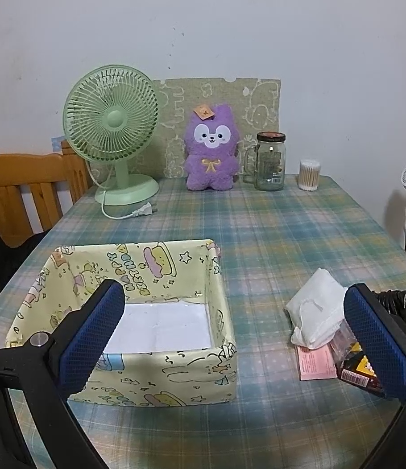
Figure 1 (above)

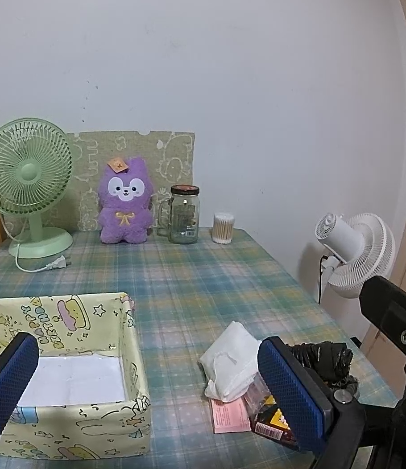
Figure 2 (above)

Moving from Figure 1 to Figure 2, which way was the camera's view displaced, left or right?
right
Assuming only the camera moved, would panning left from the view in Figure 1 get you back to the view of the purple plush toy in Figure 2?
no
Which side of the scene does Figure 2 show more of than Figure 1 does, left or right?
right
